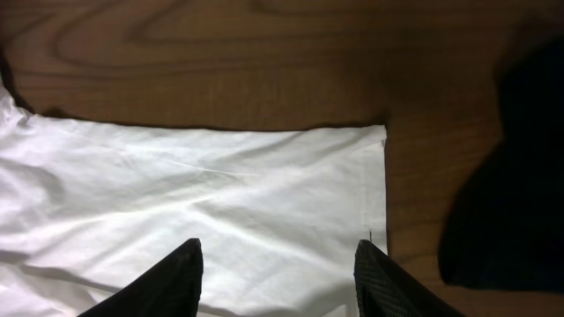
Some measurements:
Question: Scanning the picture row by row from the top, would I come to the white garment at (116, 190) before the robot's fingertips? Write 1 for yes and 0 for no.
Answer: 1

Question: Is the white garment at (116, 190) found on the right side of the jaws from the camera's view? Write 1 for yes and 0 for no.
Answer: 0

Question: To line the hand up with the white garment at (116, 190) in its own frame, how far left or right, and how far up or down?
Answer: 6.6 inches to the left / 3.2 inches down

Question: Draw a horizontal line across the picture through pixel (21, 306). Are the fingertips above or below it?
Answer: above

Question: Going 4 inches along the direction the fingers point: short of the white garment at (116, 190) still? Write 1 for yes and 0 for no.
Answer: 1

